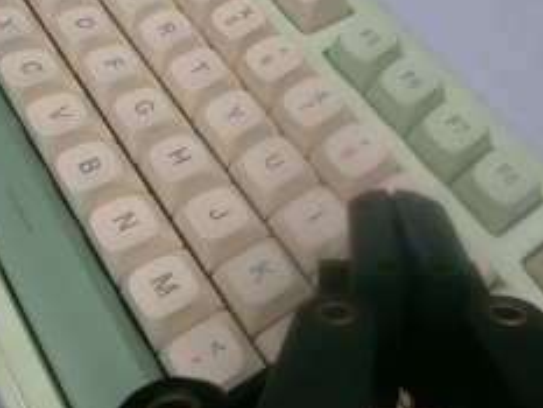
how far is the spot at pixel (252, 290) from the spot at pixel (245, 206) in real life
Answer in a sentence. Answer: It's about 2 centimeters.
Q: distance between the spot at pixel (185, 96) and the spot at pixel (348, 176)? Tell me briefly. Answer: roughly 5 centimeters
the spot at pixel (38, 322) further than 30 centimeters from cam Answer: no
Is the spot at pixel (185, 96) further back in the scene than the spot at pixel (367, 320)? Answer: yes
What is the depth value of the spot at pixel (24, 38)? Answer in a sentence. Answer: It's about 15 centimeters away.
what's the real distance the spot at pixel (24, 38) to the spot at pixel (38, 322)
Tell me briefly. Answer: Somewhere around 8 centimeters.
